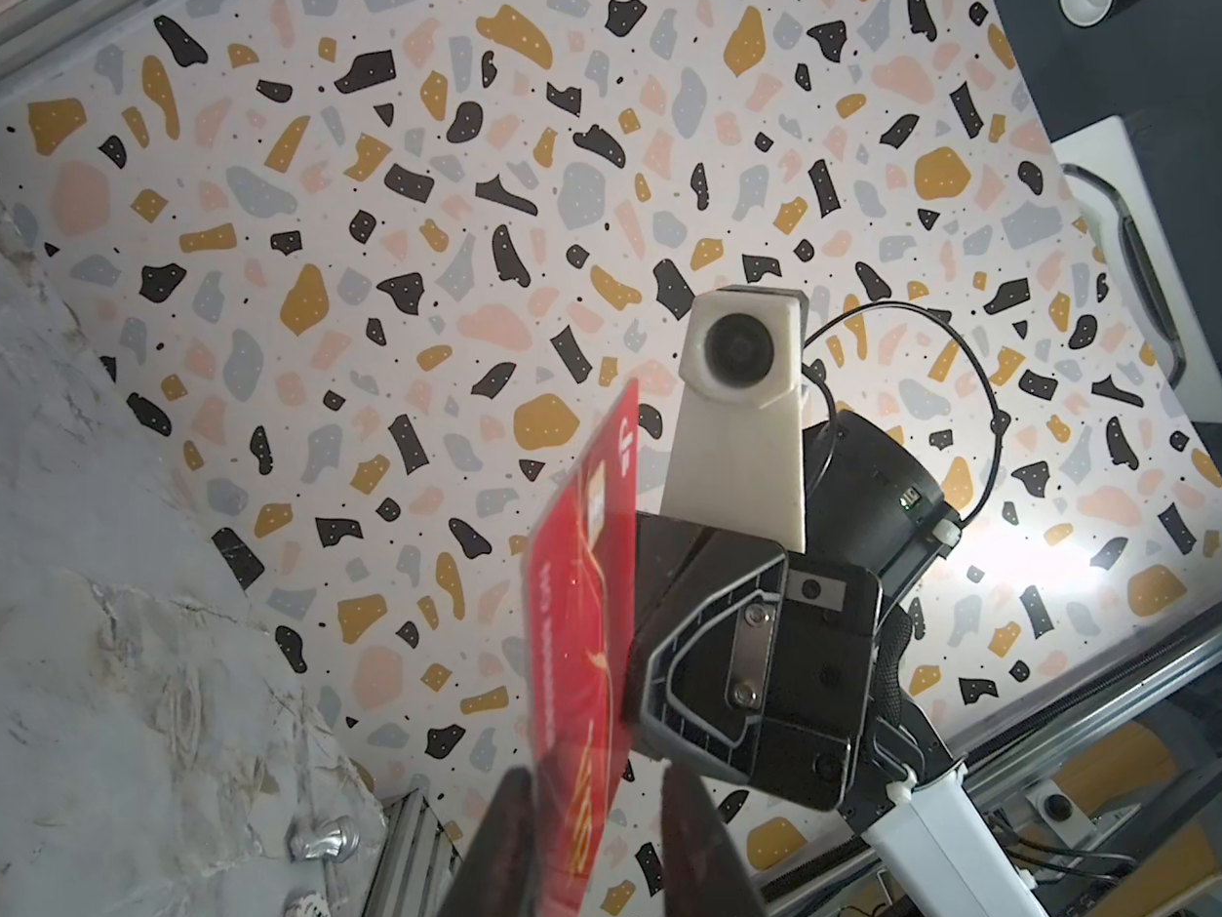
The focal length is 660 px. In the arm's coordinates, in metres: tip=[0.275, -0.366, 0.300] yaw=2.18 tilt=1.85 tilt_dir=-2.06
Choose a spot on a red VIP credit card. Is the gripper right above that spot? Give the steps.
Red VIP credit card: pixel (569, 661)
Spot straight below the gripper: (579, 815)
Gap right in the image ≈ -0.019 m
Gap up in the image ≈ -0.003 m
Image right, in the arm's axes = (cos(yaw), sin(yaw)) = (cos(2.18), sin(2.18)) = (-0.572, 0.820)
Image up, in the arm's axes = (-sin(yaw), cos(yaw)) = (-0.820, -0.572)
Move = gap right × image right + gap up × image up = -0.019 × (-0.572, 0.820) + (-0.003) × (-0.820, -0.572) = (0.013, -0.014) m
Goal = tip + move = (0.275, -0.366) + (0.013, -0.014) = (0.288, -0.380) m
Length of the move = √(0.013² + (-0.014)²) = 0.019 m
Lined up (within 0.02 m)? 0.019 < 0.02, so yes
